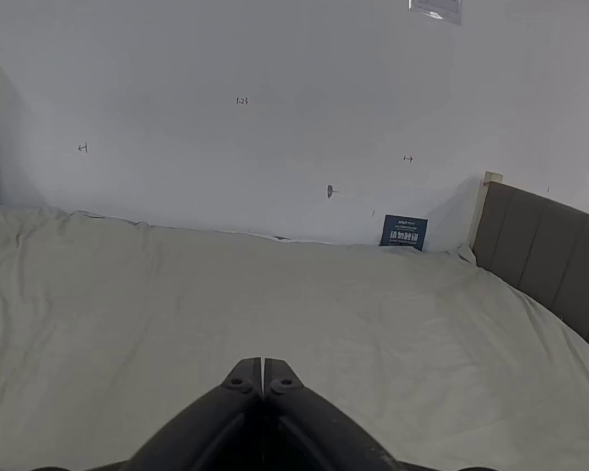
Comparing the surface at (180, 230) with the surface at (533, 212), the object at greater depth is the surface at (180, 230).
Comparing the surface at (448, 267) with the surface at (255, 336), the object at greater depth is the surface at (448, 267).
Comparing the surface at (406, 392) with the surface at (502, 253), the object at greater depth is the surface at (502, 253).
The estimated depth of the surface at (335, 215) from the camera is 1125 millimetres.
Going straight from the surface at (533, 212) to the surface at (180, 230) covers 1119 millimetres.
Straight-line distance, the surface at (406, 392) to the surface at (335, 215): 760 millimetres.
